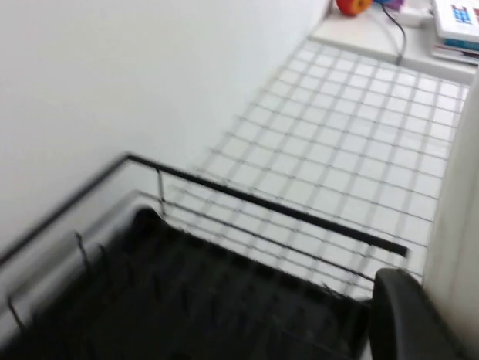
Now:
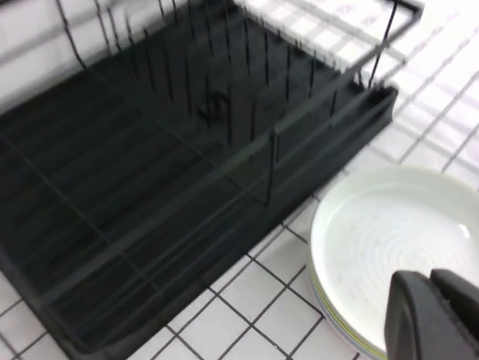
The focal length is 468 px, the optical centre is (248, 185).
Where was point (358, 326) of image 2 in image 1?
out of view
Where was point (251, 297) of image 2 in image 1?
out of view
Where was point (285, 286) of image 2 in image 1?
out of view
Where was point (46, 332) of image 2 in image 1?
out of view
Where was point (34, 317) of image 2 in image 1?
out of view
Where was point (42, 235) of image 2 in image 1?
out of view
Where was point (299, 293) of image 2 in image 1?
out of view
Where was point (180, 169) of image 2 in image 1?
out of view
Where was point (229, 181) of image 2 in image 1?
out of view
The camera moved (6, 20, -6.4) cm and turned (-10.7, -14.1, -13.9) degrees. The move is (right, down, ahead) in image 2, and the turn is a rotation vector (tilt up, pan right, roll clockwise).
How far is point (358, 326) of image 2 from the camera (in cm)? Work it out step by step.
Match in image 1: out of view, so can't triangulate
Depth ≈ 34.3 cm
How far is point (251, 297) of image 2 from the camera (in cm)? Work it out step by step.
Match in image 1: out of view, so can't triangulate
Depth ≈ 39.3 cm
